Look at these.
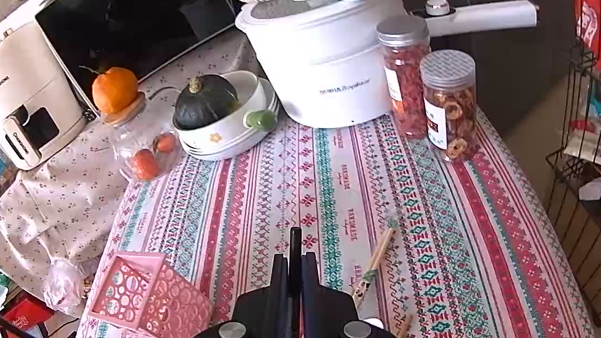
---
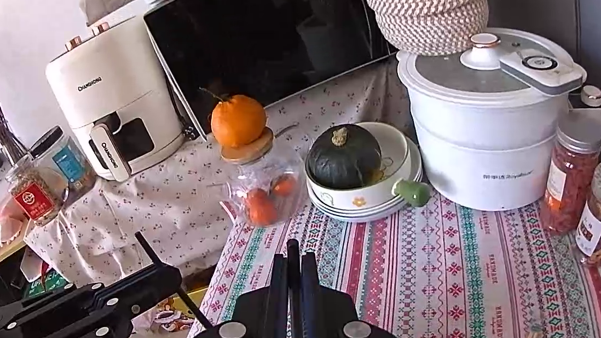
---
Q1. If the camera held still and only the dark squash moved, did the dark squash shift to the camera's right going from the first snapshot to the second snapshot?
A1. Yes.

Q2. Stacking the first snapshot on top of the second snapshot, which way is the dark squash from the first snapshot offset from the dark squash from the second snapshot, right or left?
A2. Left.

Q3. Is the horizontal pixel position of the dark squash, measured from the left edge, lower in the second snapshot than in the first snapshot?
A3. No.

